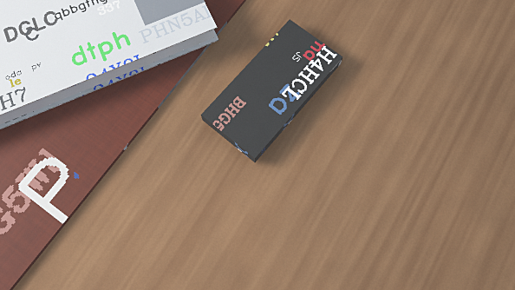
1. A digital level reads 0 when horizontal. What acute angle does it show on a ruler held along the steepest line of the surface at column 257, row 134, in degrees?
0°
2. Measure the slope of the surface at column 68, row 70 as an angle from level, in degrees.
0°
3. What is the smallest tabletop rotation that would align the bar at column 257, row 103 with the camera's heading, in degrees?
40°
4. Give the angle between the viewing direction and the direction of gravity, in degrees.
18°
